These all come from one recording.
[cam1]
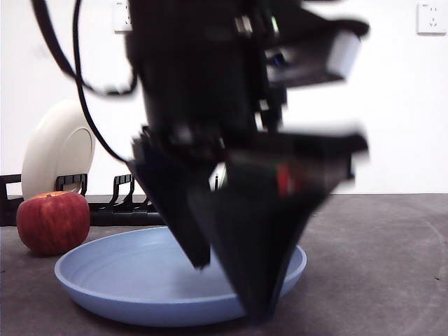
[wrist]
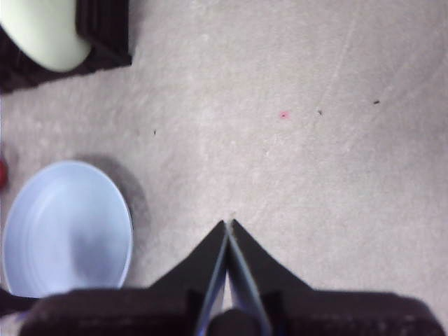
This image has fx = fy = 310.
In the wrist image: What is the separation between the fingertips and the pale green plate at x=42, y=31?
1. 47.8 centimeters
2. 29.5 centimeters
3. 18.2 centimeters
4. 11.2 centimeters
2. 29.5 centimeters

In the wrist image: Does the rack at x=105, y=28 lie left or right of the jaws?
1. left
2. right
1. left

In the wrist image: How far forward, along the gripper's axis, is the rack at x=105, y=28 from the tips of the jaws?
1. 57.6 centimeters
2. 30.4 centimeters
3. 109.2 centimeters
2. 30.4 centimeters

